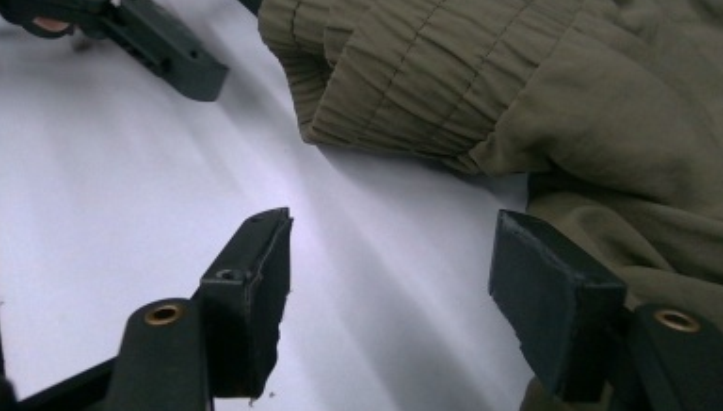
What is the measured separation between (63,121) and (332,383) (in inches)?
7.89

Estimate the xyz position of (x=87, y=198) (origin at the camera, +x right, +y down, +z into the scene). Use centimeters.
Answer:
(-12.6, -0.3, 18.5)

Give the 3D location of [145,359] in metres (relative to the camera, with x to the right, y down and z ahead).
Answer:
(-0.029, 0.021, 0.055)

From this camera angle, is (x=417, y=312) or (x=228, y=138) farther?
(x=228, y=138)

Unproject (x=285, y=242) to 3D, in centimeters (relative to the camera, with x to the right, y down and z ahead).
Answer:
(-1.7, 0.8, 9.0)

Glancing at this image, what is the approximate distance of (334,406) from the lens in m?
0.128

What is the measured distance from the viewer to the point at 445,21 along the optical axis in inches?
4.76

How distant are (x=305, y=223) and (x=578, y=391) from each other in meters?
0.113

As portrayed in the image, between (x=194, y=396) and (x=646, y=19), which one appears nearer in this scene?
(x=194, y=396)

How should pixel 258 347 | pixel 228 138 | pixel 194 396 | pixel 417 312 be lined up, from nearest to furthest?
pixel 194 396, pixel 258 347, pixel 417 312, pixel 228 138

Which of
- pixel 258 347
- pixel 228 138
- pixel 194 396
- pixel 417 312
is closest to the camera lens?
pixel 194 396

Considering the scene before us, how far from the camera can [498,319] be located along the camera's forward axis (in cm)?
13.6

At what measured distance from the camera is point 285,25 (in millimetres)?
149

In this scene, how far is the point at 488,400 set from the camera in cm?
12.4

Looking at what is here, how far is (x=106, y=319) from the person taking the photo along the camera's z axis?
0.153 m

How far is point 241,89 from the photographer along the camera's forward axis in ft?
0.686

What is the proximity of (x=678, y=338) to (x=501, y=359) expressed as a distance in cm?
7.4

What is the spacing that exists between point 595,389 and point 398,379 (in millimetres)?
69

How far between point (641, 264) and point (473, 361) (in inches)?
2.26

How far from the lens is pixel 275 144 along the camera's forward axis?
0.613ft

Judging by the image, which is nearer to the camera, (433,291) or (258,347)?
(258,347)

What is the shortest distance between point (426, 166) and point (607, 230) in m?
0.070

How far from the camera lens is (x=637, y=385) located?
0.063 meters
